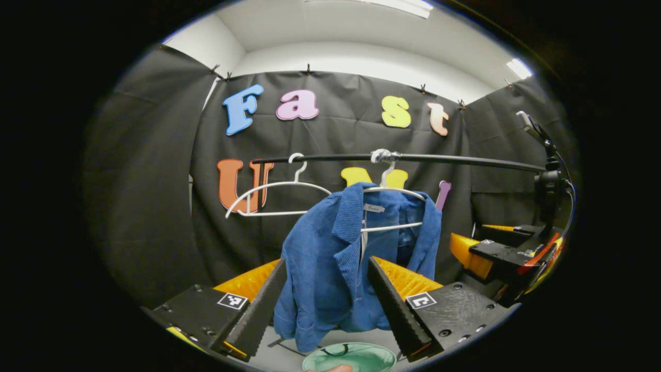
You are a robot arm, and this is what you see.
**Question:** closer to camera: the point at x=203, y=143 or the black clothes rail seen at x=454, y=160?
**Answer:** the black clothes rail seen at x=454, y=160

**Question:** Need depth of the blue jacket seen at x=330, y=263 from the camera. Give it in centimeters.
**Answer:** approx. 27.5 cm

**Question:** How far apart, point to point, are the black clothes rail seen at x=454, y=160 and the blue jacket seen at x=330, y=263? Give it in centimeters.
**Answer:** approx. 32.6 cm

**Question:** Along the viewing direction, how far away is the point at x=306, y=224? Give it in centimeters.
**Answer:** approx. 28.4 cm

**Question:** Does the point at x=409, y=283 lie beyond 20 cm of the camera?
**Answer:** nope

